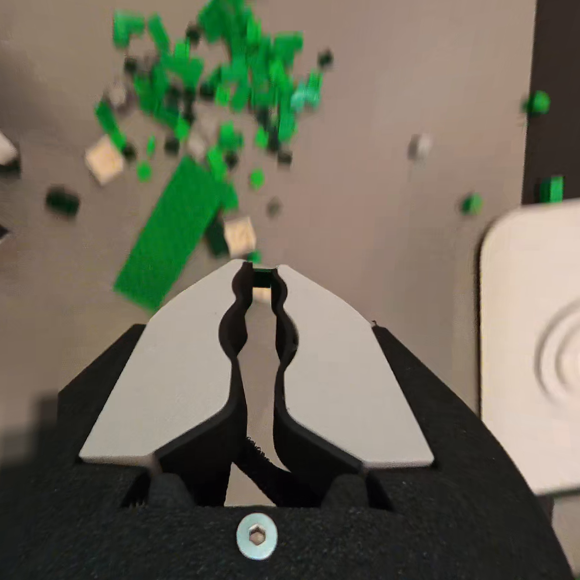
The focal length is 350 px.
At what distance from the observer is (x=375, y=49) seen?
0.22 m

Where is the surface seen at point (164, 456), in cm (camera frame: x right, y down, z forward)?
(-2.3, 3.0, 6.1)

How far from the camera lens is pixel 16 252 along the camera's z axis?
206 millimetres

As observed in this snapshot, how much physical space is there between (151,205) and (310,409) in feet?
0.61

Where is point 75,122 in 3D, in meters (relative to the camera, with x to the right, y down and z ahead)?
(-0.128, -0.099, 0.199)

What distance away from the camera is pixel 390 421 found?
72 millimetres

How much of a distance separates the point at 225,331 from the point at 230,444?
3.0 cm

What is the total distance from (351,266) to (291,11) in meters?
0.16

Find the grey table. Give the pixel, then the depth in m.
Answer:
(386, 33), 0.220 m

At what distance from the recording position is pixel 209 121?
8.25 inches

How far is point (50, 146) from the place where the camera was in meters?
0.20

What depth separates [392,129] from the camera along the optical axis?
9.11 inches

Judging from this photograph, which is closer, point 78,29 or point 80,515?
point 80,515

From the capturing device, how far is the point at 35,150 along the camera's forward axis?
0.648 ft

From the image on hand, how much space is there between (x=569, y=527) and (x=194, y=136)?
43.1 cm

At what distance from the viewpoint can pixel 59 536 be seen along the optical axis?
0.161 feet
